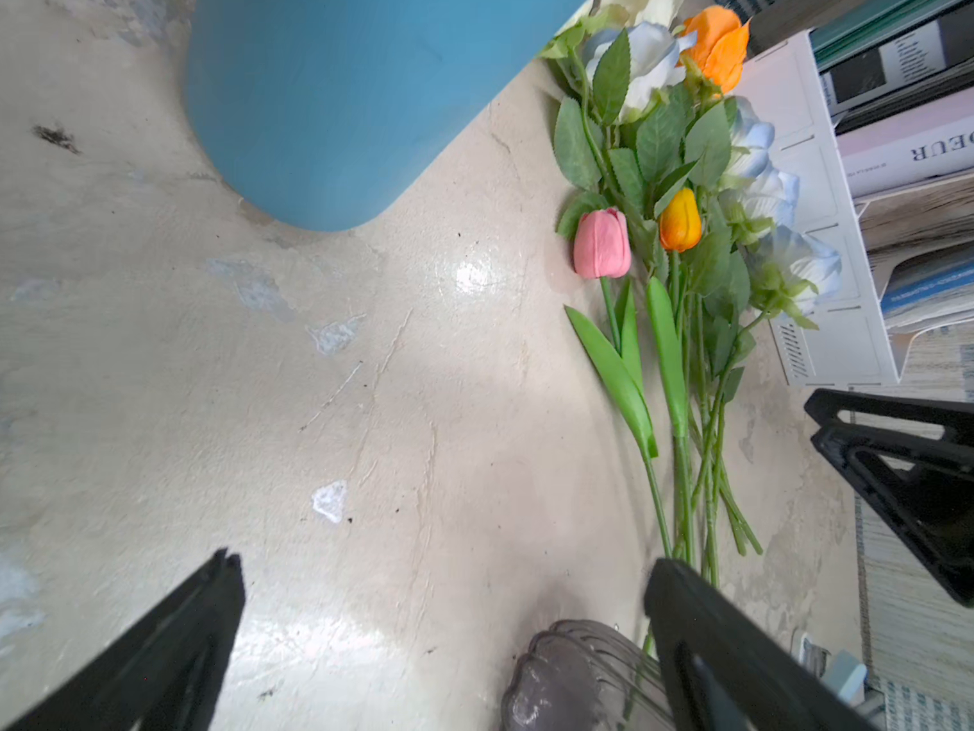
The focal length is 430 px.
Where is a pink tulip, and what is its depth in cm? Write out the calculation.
Position in the image: (600, 246)
Opposite edges: (574, 244), (628, 241)
Apparent size = √((628 - 574)² + (244 - 241)²) = 54 px
Physical size ≈ 3.4 cm
Distance from the camera = focal length × physical size / apparent size = 430 × 3.4 / 54 = 27.1 cm
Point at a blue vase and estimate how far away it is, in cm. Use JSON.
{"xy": [348, 61], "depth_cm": 10.7}
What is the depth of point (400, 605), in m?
0.206
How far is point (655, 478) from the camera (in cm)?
33.0
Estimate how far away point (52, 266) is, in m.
0.149
